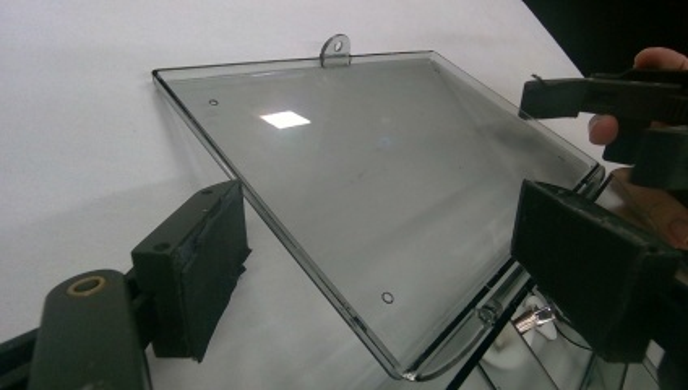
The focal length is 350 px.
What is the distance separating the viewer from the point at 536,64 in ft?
1.172

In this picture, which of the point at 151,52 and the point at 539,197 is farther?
the point at 151,52

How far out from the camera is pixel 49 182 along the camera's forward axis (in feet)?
0.308

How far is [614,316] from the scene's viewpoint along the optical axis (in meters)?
0.062

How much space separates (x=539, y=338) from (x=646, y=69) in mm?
180

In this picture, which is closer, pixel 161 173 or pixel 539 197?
pixel 539 197

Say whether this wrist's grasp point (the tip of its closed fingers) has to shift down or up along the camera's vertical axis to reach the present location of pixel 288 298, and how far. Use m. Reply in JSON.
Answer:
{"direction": "down", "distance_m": 0.026}

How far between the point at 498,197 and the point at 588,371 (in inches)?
3.63

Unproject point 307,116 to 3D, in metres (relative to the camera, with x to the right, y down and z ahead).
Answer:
(-0.015, -0.034, 0.155)

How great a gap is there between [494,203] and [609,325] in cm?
13.6

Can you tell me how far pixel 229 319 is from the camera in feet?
0.328

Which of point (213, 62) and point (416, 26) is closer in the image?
point (213, 62)

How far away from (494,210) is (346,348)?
0.387 ft

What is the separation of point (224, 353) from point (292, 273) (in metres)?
0.031

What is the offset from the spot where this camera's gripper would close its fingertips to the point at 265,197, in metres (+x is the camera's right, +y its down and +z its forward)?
(-0.036, -0.006, 0.002)

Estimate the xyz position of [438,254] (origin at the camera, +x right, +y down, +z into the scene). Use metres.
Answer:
(0.041, 0.026, 0.149)

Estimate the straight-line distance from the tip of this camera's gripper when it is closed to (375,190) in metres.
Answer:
0.039

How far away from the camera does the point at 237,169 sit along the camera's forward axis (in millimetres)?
114

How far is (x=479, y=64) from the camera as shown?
11.14 inches

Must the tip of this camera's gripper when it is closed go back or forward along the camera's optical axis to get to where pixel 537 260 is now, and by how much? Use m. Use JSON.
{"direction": "back", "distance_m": 0.026}

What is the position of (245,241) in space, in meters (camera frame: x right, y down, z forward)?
(-0.028, 0.014, 0.103)

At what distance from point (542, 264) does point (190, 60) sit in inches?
5.48

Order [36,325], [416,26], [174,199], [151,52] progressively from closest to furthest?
[36,325] < [174,199] < [151,52] < [416,26]

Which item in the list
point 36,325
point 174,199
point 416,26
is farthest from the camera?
point 416,26

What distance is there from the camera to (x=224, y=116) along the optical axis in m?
0.133

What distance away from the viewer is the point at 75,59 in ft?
0.374

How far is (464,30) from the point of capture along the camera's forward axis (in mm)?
303
